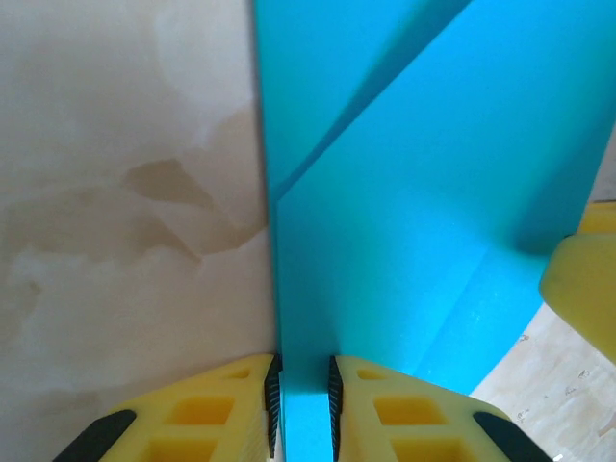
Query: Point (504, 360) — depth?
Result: 147 millimetres
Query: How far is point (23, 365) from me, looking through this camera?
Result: 66 millimetres
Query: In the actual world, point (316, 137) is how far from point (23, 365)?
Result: 68 millimetres
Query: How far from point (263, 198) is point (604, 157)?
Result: 124 millimetres
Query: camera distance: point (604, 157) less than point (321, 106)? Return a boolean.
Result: false
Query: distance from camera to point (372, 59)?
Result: 73 millimetres
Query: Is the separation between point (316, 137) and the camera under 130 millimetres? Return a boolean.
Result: true
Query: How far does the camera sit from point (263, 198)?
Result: 76 millimetres
